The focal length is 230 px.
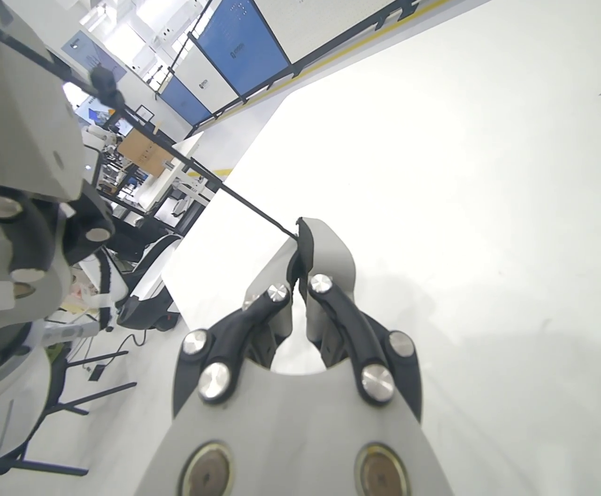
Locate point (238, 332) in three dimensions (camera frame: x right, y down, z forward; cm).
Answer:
(-2.2, 3.1, 6.9)

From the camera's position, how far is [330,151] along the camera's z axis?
12.86 inches

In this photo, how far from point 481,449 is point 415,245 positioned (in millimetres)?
127

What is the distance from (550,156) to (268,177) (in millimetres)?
354

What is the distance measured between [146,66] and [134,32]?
1.659 ft

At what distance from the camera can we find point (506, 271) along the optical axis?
0.460 ft

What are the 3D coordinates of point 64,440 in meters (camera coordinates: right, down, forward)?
(-2.016, 1.700, 1.699)

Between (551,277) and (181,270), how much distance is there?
49.8cm

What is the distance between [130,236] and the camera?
5.076 ft

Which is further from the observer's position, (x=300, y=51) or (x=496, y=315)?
(x=300, y=51)

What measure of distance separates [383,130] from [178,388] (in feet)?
1.047

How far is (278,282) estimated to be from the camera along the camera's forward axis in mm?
89

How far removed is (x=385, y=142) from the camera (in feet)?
0.874

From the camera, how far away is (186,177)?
131.2cm

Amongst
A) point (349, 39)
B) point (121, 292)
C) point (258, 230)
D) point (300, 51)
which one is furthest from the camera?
point (300, 51)

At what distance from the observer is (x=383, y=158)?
255 millimetres

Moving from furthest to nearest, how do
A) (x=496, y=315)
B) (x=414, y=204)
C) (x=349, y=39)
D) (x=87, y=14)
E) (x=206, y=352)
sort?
(x=87, y=14), (x=349, y=39), (x=414, y=204), (x=496, y=315), (x=206, y=352)

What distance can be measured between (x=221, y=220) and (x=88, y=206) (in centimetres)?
34.8

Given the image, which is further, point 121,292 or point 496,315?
point 121,292

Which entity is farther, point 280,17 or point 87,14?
point 87,14

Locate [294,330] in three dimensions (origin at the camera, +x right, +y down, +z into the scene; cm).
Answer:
(-0.9, 9.1, 20.7)

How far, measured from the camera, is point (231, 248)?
35.4 centimetres

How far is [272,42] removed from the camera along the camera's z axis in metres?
2.428
